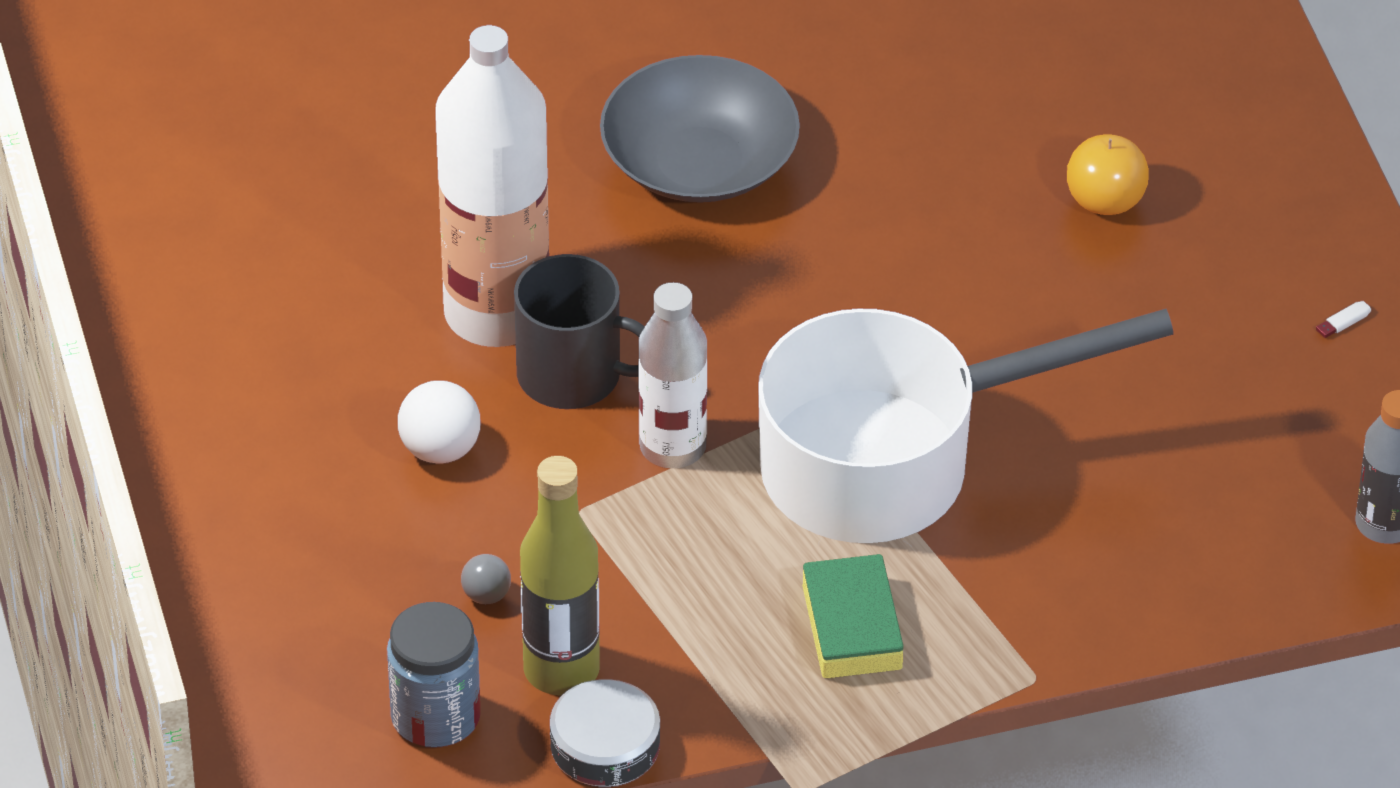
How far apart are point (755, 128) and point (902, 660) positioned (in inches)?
23.55

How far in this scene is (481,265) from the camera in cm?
497.7

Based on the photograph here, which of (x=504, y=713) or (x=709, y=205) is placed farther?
(x=709, y=205)

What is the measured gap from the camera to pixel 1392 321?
5.070 metres

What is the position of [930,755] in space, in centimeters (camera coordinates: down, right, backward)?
(34.7, 22.1, -588.4)

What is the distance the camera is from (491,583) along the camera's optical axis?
4.833 metres

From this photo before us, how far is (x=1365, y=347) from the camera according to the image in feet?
16.569

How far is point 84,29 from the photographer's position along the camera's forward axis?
208.56 inches

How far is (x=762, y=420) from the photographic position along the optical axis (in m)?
4.889

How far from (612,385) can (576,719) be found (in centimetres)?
37.7

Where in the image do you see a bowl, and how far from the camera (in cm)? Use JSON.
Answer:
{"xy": [699, 127], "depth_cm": 521.4}

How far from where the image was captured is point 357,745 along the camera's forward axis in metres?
4.764

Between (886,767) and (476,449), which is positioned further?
(886,767)

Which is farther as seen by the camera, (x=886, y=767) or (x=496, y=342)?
(x=886, y=767)

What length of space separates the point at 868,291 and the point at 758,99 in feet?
0.725

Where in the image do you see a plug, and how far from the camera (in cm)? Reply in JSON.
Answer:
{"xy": [1343, 319], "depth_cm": 506.1}

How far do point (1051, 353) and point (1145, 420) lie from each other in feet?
0.448

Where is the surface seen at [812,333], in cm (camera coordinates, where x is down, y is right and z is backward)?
(-4.9, 9.1, -494.7)

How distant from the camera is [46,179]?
517.6 cm
